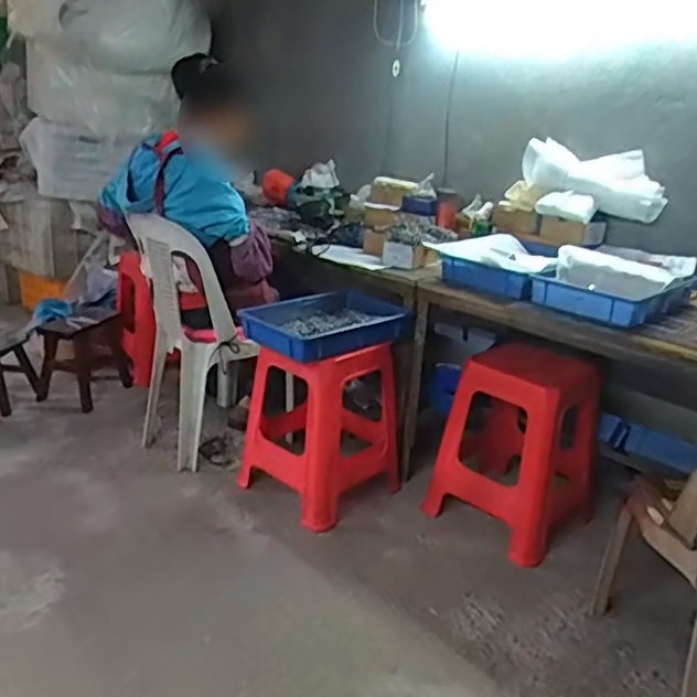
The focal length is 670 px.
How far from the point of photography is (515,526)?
1.71 metres

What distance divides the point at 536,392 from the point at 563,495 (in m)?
0.31

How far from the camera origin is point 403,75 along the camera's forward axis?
7.222ft

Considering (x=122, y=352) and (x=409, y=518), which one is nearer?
(x=409, y=518)

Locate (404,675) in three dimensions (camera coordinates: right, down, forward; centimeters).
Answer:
(11.0, 64.8, 133.2)

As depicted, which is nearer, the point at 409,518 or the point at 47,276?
the point at 409,518

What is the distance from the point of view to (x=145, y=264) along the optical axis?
1.87 metres

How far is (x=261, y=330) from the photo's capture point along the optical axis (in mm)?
1691

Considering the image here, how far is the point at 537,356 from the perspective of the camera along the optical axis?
78.45 inches

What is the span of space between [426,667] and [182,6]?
2289 millimetres

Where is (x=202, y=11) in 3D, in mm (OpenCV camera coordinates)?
(-551, -1271, 2537)

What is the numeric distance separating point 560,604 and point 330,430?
2.223ft

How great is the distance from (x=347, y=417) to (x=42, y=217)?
151.9cm

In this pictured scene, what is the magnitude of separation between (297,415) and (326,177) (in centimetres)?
92.9

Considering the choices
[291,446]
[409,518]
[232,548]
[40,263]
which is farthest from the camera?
[40,263]

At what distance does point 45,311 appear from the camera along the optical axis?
2368mm

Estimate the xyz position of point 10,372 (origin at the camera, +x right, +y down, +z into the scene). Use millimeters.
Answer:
(-1149, 81, 2286)

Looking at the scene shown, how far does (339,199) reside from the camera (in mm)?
2437

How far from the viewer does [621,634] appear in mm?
1492

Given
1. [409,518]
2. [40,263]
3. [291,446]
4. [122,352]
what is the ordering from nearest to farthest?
[409,518] < [291,446] < [122,352] < [40,263]

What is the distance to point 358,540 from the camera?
1.76 metres

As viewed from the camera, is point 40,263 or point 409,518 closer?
point 409,518

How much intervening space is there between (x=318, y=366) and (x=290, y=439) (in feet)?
1.77
